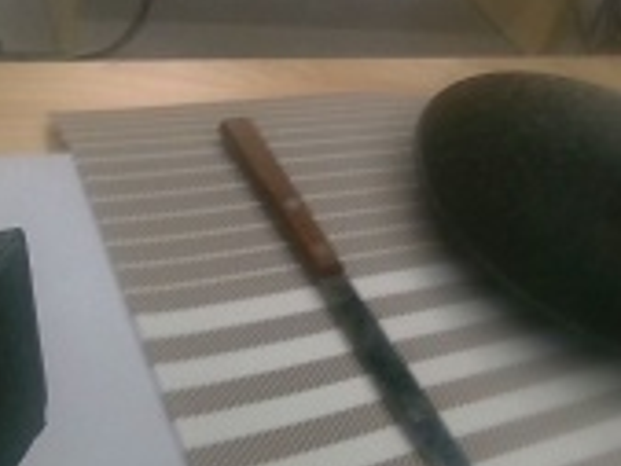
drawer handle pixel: drawer handle not found
